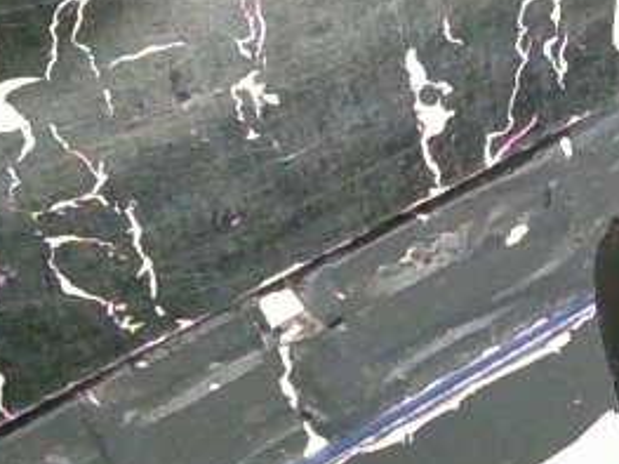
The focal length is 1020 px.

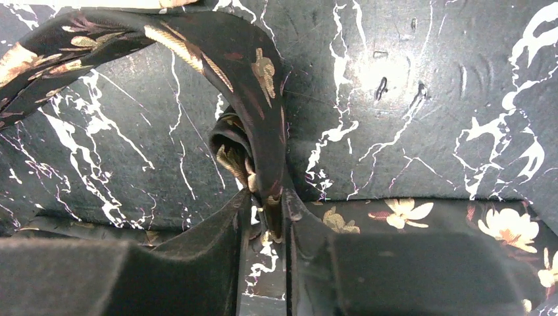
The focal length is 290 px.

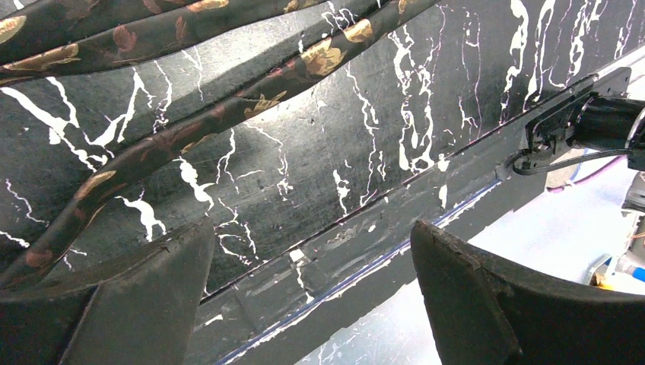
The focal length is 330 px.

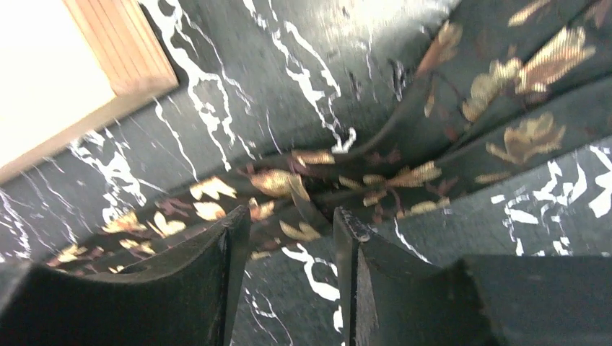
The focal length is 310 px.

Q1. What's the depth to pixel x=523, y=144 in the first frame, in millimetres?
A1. 279

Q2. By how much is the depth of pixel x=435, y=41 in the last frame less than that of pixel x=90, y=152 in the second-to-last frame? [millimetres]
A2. 27

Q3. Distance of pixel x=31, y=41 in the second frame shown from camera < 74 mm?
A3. No

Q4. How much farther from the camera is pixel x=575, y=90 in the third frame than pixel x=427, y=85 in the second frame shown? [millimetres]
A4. 233

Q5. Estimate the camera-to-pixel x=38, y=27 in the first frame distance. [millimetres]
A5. 200

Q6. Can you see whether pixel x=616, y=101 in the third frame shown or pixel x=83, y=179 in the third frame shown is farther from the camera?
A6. pixel x=616, y=101 in the third frame shown

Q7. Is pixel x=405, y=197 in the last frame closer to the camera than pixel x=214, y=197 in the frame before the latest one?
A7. Yes

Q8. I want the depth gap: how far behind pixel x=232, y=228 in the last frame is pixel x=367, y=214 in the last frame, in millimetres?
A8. 73

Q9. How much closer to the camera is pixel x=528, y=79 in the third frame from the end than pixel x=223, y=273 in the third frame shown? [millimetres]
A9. 92

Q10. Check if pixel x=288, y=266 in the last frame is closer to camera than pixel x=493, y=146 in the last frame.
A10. No

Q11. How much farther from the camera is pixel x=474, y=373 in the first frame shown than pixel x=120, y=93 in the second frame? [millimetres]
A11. 137

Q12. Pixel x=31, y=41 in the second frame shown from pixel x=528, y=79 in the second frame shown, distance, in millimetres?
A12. 228

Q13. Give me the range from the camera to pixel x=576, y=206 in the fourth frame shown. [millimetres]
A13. 153

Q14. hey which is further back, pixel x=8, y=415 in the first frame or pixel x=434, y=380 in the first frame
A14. pixel x=434, y=380 in the first frame

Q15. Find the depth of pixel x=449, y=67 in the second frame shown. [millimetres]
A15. 145

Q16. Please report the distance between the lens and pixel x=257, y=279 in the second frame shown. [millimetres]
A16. 278

